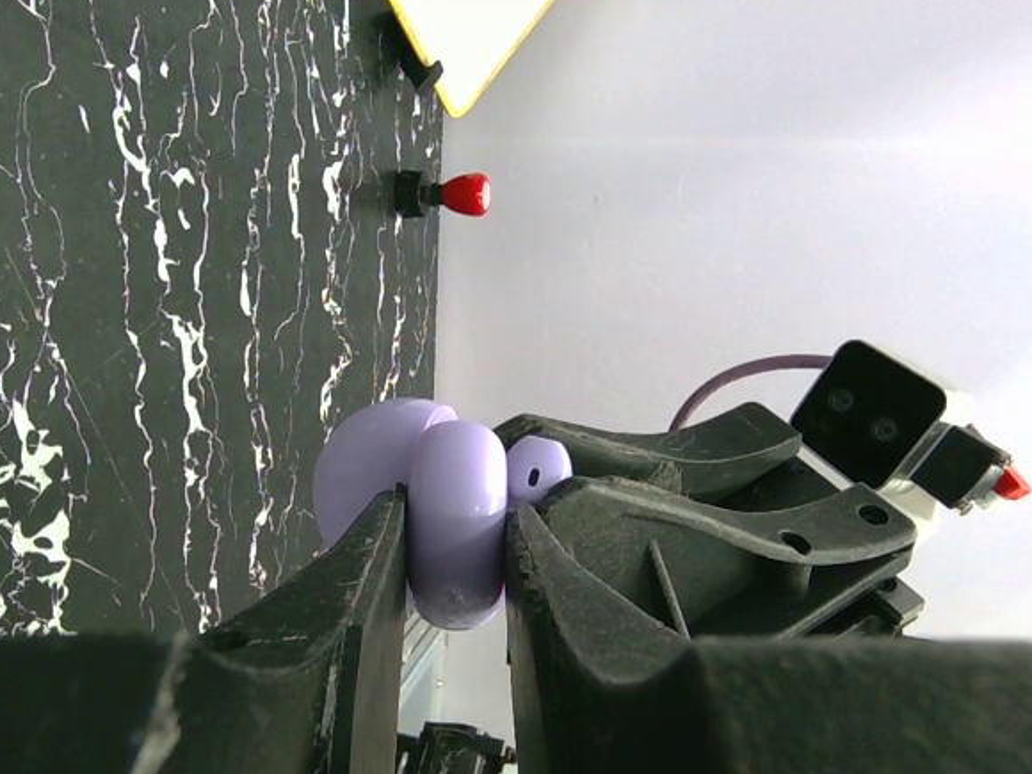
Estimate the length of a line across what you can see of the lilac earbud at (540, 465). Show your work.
Real span ≈ 1.4 cm
Edges: (540, 438), (540, 500)
Span in the image = 500 - 438 = 62 px
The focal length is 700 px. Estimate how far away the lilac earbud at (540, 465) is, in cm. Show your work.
Distance from the camera = focal length · real span / span in the image = 700 · 1.4 / 62 = 15.8 cm
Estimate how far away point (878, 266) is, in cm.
64.5
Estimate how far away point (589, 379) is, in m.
0.739
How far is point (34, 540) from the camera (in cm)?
28.0
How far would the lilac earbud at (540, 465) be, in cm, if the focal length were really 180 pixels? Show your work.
Distance from the camera = focal length · real span / span in the image = 180 · 1.4 / 62 = 4.1 cm
